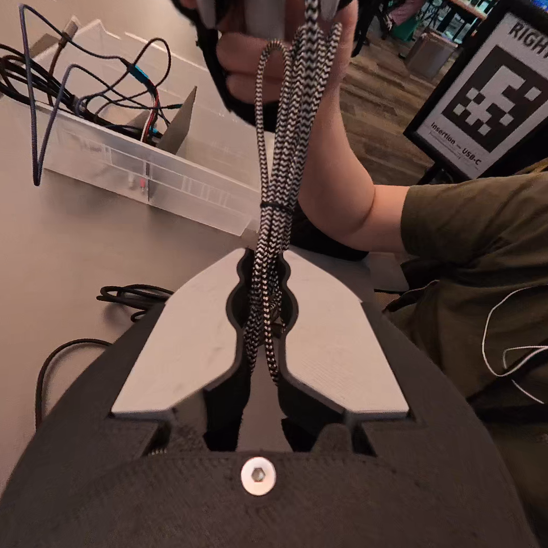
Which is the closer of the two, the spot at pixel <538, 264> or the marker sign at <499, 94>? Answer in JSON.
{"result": "spot at pixel <538, 264>"}
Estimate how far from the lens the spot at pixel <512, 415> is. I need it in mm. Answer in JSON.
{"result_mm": 329}
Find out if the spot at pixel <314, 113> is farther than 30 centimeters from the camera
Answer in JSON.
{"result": false}
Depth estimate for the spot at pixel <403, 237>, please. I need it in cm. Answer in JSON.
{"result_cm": 40.2}
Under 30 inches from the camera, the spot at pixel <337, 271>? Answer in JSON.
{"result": true}
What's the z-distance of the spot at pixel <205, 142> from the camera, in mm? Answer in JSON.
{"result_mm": 500}
